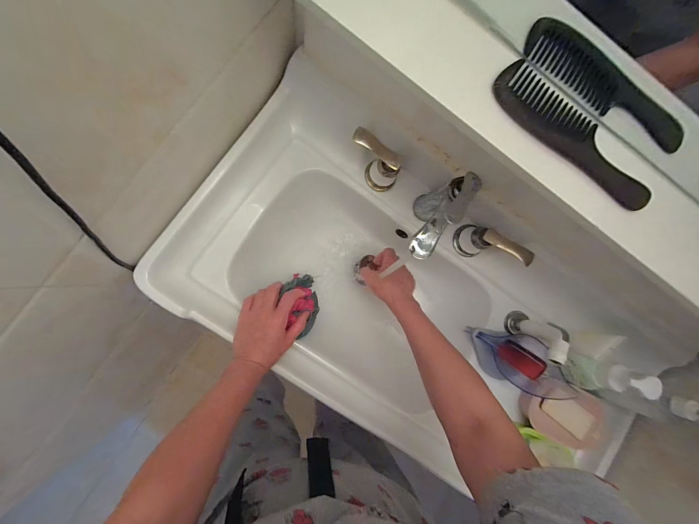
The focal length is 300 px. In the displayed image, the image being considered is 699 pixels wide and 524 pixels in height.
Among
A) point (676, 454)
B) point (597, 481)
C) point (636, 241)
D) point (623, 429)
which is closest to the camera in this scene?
point (597, 481)

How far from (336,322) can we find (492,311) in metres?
0.325

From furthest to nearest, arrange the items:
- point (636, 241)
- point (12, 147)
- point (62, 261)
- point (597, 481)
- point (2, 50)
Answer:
point (62, 261) → point (636, 241) → point (597, 481) → point (12, 147) → point (2, 50)

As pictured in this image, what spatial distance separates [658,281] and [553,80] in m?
0.231

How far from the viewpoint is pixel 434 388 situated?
0.429 m

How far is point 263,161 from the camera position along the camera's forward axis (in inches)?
21.29

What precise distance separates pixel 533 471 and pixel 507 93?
0.356 m

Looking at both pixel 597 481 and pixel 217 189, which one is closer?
pixel 597 481

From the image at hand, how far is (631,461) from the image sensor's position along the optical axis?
0.551m

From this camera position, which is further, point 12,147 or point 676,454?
point 676,454

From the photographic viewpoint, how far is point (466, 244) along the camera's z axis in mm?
581

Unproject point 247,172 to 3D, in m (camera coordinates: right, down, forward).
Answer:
(-0.183, -0.161, 0.535)

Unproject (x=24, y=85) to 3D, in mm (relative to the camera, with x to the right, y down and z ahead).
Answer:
(-215, -117, 196)

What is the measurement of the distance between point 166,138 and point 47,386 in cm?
49.7

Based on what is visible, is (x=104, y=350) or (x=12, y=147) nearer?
(x=12, y=147)

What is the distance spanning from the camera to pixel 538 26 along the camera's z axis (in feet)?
0.947

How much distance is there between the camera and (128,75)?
10.48 inches

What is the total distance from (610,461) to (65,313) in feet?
3.163

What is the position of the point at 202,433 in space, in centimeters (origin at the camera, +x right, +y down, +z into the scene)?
(-16.1, 18.8, 32.5)

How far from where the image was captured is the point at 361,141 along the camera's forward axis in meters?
0.466

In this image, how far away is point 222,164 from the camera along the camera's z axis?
1.678 ft

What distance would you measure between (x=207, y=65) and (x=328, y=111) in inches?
8.41

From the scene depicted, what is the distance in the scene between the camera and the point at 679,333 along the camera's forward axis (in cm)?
51.8
